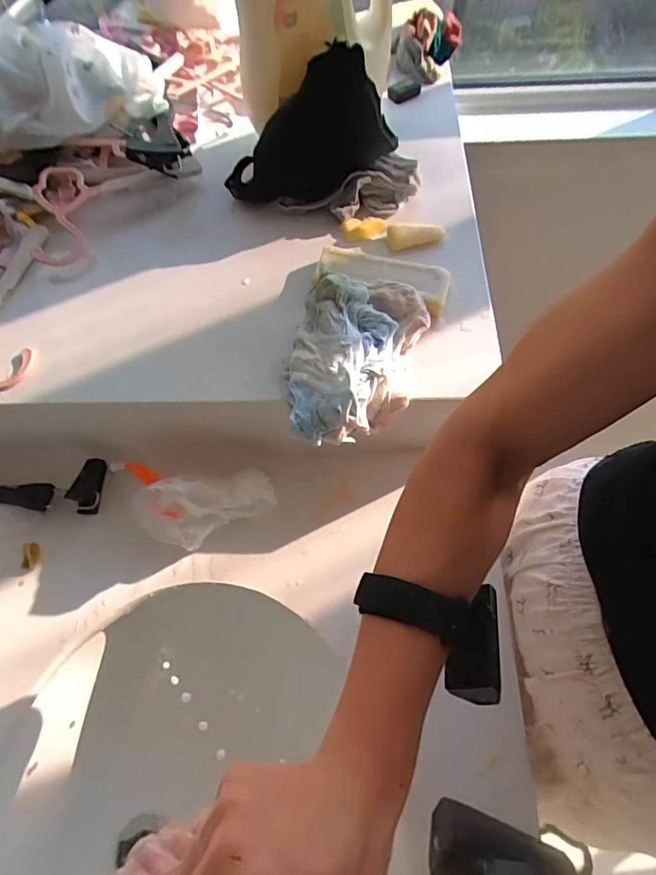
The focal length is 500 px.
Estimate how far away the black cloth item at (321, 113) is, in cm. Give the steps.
Edge pixels: (232, 197), (376, 88)
Real span ≈ 18.7 cm
Span in the image = √((376 − 232)² + (197 − 88)²) = 181 px
Depth = focal length × real span / span in the image = 500 × 18.7 / 181 = 51.7 cm
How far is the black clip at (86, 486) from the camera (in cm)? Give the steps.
Edge pixels: (92, 458), (79, 514)
Real span ≈ 5.8 cm
Span in the image = √((92 − 79)² + (514 − 458)²) = 57 px
Depth = focal length × real span / span in the image = 500 × 5.8 / 57 = 50.9 cm
